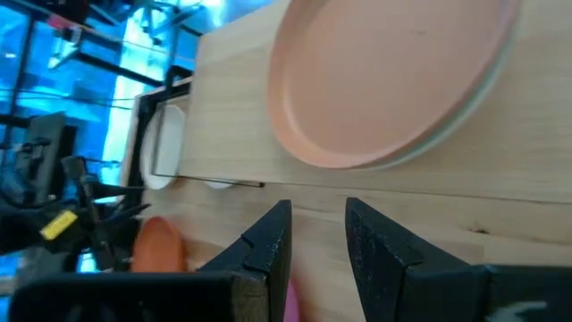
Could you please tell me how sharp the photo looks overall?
Somewhat soft and blurry
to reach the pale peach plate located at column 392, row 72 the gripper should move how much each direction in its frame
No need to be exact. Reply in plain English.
Expressed in the hand's own frame, the displacement to the pale peach plate located at column 392, row 72 is 6 cm right, 4 cm up and 13 cm forward.
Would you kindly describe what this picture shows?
Black gripper fingers are in front of a light wooden surface with a pale peach dish on it, while dark equipment and a bright blue area appear in the background.
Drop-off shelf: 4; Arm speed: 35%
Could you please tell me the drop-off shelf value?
4
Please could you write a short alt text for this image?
A wrist-camera view of a gripper near dishes on a wooden surface.
